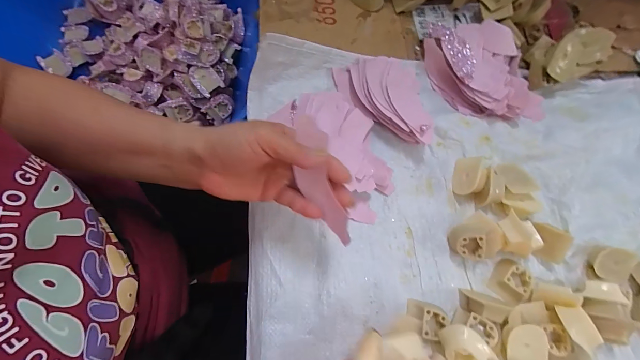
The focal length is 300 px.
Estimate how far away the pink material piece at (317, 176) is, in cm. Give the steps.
Edges: (309, 117), (342, 243)
True size ≈ 11.8 cm
Size in pixels = √((342 - 309)² + (243 - 117)²) = 130 px
Depth = focal length · true size / size in pixels = 300 · 11.8 / 130 = 27.2 cm
